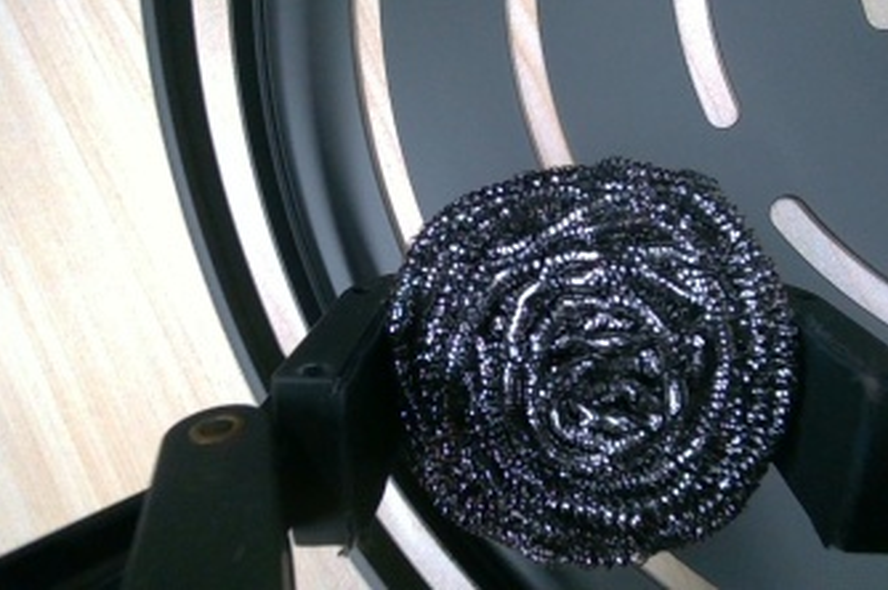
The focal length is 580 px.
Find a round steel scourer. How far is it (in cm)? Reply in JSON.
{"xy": [594, 330], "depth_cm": 6.2}
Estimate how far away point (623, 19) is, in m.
0.138
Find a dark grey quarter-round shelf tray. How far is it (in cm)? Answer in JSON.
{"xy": [836, 144], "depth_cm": 13.1}
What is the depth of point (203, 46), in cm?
15.7
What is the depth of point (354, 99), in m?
0.149
